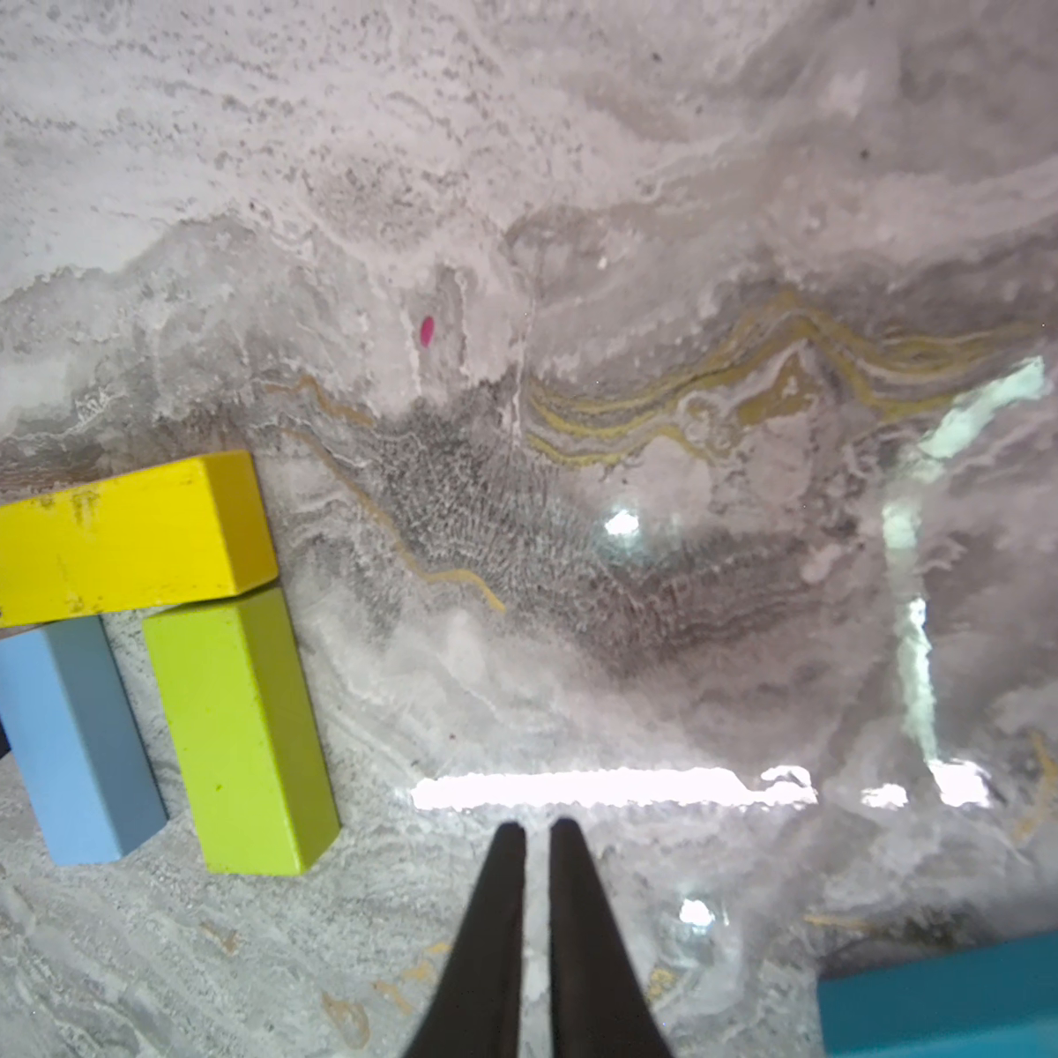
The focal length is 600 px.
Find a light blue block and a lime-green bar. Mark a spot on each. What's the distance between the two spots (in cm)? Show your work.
Light blue block: at (50, 670), depth: about 14.9 cm
Lime-green bar: at (221, 648), depth: about 13.0 cm
Offset in the image plane: about 5.4 cm
Depth offset = 14.9 - 13.0 = 1.9 cm
Straight-line distance = sqrt(offset in the image plane^2 + depth offset^2) = sqrt(5.4^2 + 1.9^2) = 5.7 cm
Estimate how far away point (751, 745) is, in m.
0.113
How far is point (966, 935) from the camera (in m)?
0.106
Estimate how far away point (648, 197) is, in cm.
10.2
